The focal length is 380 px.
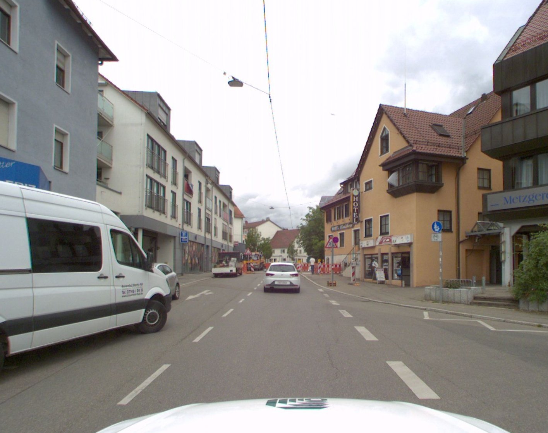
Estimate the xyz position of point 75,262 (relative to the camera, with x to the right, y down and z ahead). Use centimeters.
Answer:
(-356, 83, 690)

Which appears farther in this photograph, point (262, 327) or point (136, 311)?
point (262, 327)

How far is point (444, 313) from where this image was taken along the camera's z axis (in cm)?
1090

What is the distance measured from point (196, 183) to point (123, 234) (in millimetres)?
32165

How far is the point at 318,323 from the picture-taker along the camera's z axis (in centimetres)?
874

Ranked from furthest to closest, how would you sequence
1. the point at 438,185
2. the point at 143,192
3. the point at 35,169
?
the point at 143,192
the point at 438,185
the point at 35,169

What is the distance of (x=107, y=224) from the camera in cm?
692

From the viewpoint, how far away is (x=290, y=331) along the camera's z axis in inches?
304

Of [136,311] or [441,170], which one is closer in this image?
[136,311]

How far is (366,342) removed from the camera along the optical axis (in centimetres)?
655

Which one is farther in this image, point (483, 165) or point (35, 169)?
point (483, 165)

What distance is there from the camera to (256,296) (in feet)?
51.3

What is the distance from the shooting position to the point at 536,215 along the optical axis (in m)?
14.0

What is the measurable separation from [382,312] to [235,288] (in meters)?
10.4

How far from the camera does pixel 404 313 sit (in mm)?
10802

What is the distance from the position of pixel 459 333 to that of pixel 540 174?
1043 cm

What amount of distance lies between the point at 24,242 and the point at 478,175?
23792 mm

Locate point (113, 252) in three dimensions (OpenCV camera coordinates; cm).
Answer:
(-288, 66, 690)

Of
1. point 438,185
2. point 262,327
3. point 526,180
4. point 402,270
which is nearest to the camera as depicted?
point 262,327

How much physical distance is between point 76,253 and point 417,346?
618 cm

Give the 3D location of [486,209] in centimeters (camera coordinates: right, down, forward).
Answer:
(888, -28, 1533)

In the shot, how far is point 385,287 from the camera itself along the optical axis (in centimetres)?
2161

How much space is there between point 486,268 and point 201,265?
27.9 m
